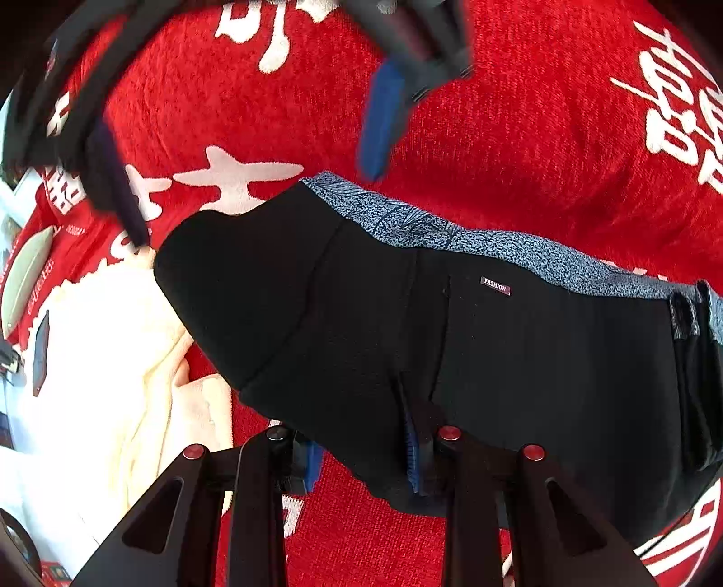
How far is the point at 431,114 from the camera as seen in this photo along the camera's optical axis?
0.169m

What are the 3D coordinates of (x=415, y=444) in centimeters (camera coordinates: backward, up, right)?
(-7.6, -4.2, 1.6)

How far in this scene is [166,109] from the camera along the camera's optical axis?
18.2cm

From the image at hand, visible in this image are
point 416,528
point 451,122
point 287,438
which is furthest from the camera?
point 451,122

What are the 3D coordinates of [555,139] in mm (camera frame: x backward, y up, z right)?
(-148, 129, 150)

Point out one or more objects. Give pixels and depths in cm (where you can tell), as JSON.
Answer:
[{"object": "cream cloth", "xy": [113, 361]}, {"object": "speckled grey-blue waistband", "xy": [497, 244], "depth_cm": 19.3}, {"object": "red blanket", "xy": [520, 136], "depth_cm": 15.9}]

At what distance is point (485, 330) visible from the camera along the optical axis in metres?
0.169

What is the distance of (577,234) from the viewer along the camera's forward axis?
21.0 centimetres

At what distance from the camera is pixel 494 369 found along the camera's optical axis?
0.157 meters

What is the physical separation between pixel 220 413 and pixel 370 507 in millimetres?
115

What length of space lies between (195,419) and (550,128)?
336 mm

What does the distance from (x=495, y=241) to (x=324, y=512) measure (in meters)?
0.224

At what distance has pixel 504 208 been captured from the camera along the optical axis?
0.217m

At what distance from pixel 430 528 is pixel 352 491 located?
5.4 cm

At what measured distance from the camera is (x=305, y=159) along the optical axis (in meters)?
0.240

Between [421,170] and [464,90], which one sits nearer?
[464,90]

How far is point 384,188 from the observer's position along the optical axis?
0.784 ft

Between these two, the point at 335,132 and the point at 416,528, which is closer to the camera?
the point at 416,528
